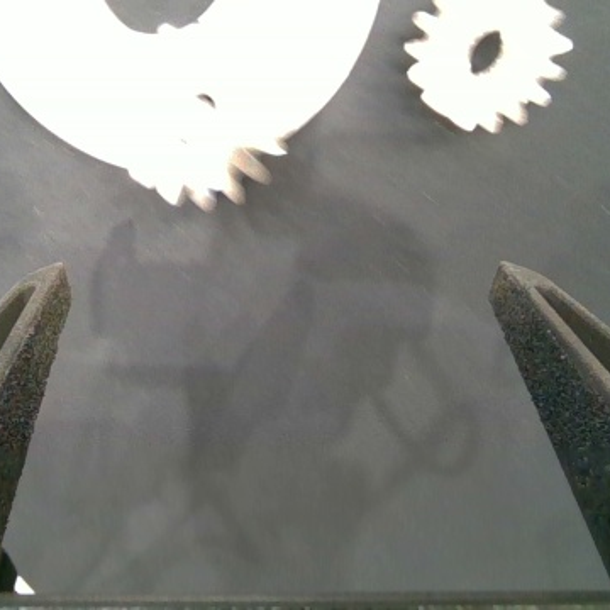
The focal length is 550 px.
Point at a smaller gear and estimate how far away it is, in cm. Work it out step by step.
Location: (471, 99)
Endpoints: (414, 66), (556, 66)
Size in pixels = 556 - 414 = 142 px
Real size ≈ 4.4 cm
Depth = focal length * real size / size in pixels = 550 * 4.4 / 142 = 17.0 cm
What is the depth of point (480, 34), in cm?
17.9
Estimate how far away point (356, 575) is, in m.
0.252
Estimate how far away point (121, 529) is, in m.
0.252
